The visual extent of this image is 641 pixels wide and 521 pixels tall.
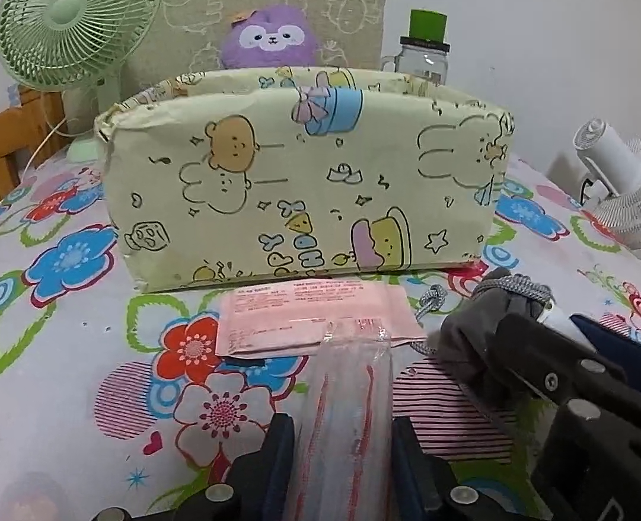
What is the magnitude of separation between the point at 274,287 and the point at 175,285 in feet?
0.178

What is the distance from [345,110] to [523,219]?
0.219m

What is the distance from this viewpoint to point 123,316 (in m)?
0.170

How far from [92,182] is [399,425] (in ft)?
1.262

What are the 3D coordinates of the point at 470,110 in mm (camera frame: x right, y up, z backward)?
(67, 72, -149)

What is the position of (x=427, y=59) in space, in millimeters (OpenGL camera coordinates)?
(143, 293, -447)

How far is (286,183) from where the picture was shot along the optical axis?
15.6 centimetres

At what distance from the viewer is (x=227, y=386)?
0.454 ft

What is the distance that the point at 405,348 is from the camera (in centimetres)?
15.8

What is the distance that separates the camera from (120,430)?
4.65 inches

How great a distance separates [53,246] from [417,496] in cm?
29.3

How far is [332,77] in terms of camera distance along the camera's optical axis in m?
0.265

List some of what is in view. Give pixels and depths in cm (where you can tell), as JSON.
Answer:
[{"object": "yellow cartoon-print fabric box", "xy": [305, 184], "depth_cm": 15.8}, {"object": "green fan", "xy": [79, 29]}, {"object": "flat pink packet", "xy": [316, 317], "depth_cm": 15.9}, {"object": "purple plush", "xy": [275, 38], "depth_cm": 44.7}, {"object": "clear plastic packet", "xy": [340, 486]}]

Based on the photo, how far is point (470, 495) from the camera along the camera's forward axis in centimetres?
6.4

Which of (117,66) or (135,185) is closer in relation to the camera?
(135,185)

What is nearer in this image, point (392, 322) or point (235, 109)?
point (235, 109)

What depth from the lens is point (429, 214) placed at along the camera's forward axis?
0.578 ft

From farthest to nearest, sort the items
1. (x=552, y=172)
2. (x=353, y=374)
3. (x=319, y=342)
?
(x=552, y=172), (x=319, y=342), (x=353, y=374)
